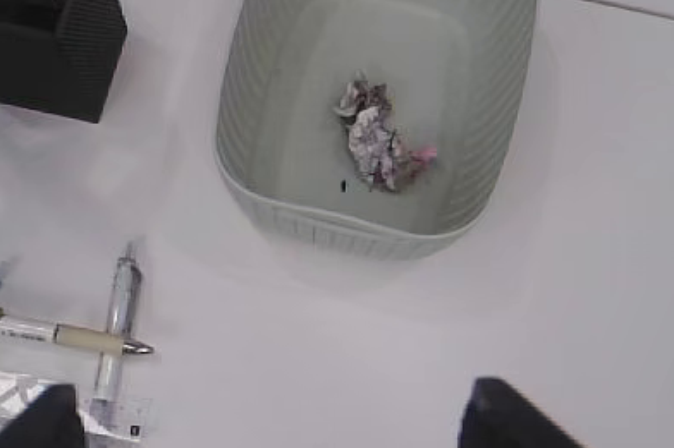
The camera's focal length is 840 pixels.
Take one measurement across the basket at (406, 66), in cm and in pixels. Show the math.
True span ≈ 15.9 cm
Edges: (237, 26), (520, 94)
Span in the image = √((520 - 237)² + (94 - 26)²) = 291 px
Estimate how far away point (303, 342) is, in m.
0.49
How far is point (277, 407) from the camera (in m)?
0.48
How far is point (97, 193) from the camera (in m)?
0.52
